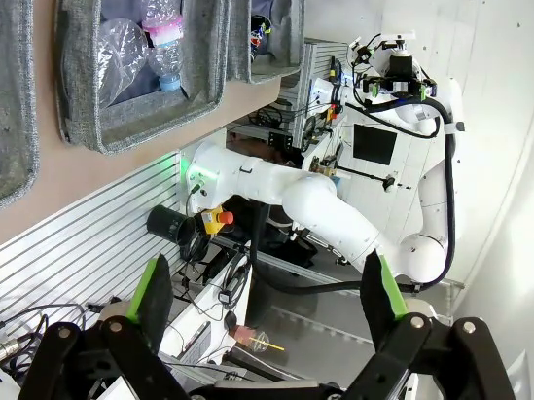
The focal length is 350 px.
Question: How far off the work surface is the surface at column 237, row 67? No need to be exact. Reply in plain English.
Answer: Its height is 59 millimeters.

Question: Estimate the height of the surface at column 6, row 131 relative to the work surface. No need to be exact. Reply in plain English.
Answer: It's 23 millimeters up.

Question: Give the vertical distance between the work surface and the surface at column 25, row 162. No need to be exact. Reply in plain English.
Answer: It's 69 millimeters up.

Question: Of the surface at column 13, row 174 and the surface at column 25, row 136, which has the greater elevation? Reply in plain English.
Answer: It's the surface at column 25, row 136.

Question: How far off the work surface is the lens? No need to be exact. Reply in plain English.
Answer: It's 374 millimeters up.

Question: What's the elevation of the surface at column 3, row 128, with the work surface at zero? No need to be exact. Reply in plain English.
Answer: It's 20 millimeters up.

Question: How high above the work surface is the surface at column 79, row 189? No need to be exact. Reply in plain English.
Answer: It's 0 millimeters up.

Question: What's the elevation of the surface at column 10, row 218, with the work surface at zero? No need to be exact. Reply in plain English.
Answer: It's 0 millimeters up.

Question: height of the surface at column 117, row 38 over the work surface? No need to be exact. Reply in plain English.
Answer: It's 42 millimeters up.

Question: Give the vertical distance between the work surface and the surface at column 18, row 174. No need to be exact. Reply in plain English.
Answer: It's 61 millimeters up.

